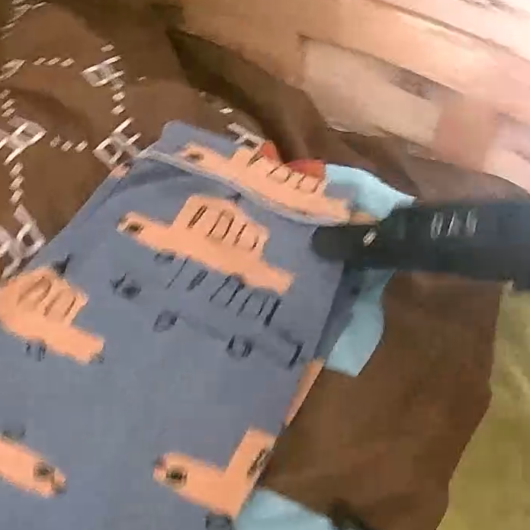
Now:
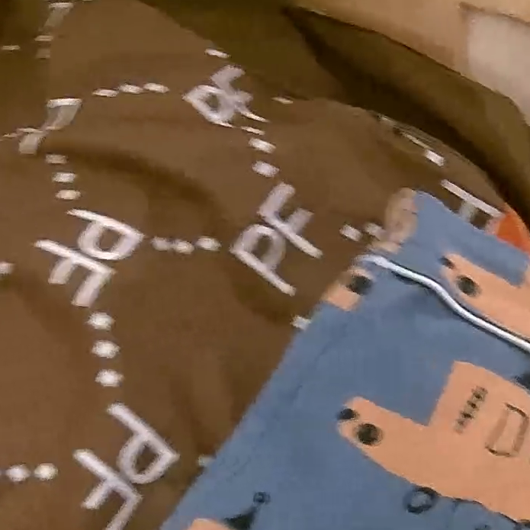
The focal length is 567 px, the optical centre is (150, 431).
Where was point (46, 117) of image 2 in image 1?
[0, 71]
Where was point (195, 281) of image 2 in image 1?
[71, 161]
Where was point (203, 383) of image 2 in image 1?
[67, 210]
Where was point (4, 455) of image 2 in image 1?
out of view
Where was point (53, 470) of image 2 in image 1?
out of view
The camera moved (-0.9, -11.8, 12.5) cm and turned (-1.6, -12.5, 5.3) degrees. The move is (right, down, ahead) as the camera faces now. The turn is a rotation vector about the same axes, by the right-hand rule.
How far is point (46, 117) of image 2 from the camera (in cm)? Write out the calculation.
Same point in image 1: (0, 71)
Lens distortion: too large to triangulate
Estimated depth ≈ 19.3 cm
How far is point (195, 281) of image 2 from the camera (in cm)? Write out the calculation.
Same point in image 1: (71, 161)
Lens distortion: too large to triangulate
Estimated depth ≈ 18.1 cm
